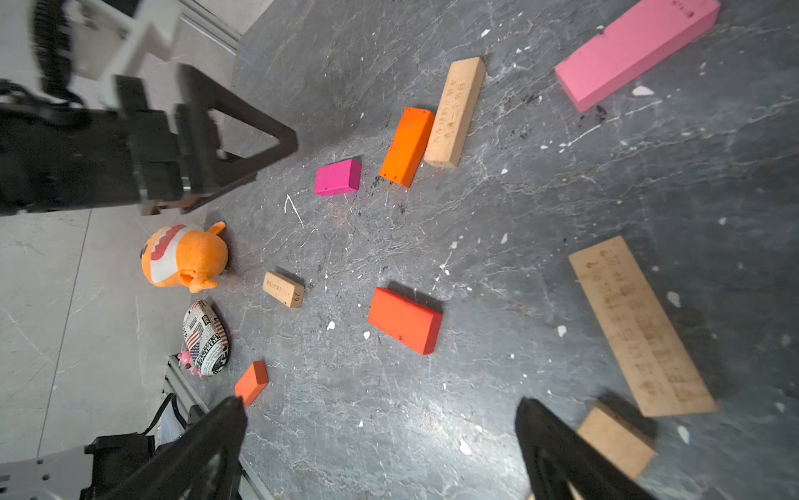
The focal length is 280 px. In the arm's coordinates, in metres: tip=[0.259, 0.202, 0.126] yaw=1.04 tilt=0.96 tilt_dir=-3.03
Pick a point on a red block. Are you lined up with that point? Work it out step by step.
Red block: pixel (405, 320)
Where the gripper would land, going straight down: (503, 371)
Gap right in the picture ~ -0.064 m
Gap up in the picture ~ 0.031 m
Picture right, in the arm's axes = (cos(yaw), sin(yaw)) = (cos(1.04), sin(1.04)) = (0.506, 0.862)
Picture up, in the arm's axes = (-sin(yaw), cos(yaw)) = (-0.862, 0.506)
Move = gap right * picture right + gap up * picture up = -0.064 * (0.506, 0.862) + 0.031 * (-0.862, 0.506) = (-0.059, -0.039) m
Target = tip + move = (0.259, 0.202) + (-0.059, -0.039) = (0.200, 0.163) m
Length of the move = sqrt((-0.059)**2 + (-0.039)**2) = 0.071 m
Lined up (within 0.02 m)? 0.071 >= 0.02, so no
